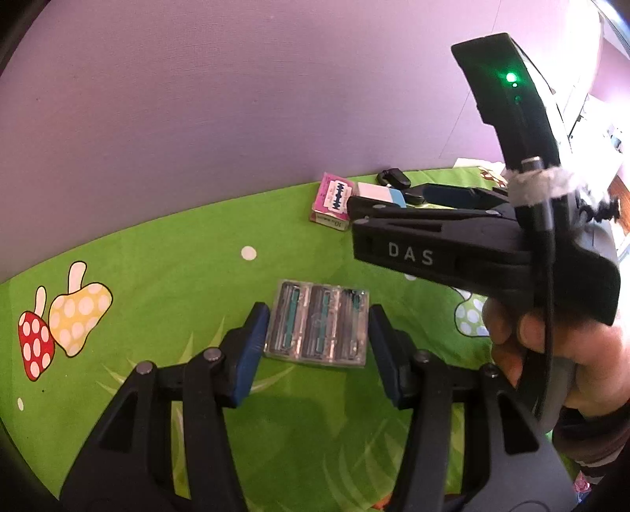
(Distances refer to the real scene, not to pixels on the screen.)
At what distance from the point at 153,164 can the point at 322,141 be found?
0.407 feet

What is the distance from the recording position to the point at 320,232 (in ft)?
0.57

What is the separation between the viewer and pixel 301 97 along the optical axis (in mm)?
139

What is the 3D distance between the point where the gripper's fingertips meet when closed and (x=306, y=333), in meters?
0.02

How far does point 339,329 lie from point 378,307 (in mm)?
23

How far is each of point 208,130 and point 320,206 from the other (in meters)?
0.09

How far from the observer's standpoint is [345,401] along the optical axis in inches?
4.15

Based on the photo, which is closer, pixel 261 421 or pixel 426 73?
pixel 261 421

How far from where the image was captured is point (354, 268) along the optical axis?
15.8cm

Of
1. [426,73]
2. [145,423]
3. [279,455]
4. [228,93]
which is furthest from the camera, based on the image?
[426,73]

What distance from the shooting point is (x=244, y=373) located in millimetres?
74

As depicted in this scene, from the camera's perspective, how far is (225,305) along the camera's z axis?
0.13 metres

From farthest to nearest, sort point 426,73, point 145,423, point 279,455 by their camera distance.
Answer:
point 426,73
point 279,455
point 145,423

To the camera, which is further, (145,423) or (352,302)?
(352,302)

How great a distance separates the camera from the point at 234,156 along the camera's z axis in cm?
15.0

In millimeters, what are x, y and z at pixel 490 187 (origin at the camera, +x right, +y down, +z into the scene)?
(258, -93, 289)

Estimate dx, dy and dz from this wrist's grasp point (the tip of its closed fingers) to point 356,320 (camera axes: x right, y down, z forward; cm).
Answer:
(2.0, 0.1, -1.1)

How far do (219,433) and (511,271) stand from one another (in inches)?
3.88

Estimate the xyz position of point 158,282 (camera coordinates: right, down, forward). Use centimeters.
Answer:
(-9.7, 2.0, 12.4)

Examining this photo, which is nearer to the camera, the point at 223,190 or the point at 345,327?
the point at 345,327

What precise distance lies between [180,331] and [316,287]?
0.08m

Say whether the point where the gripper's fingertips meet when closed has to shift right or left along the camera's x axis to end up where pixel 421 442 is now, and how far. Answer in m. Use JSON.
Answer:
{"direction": "right", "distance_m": 0.025}

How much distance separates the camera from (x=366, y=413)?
0.335ft

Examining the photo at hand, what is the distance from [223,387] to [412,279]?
0.452 ft

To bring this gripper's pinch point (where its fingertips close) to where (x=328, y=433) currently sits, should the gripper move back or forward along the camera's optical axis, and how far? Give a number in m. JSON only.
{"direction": "back", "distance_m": 0.037}

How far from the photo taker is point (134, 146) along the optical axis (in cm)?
10.2

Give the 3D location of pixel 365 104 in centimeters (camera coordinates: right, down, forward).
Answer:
(3.8, -11.4, 16.6)
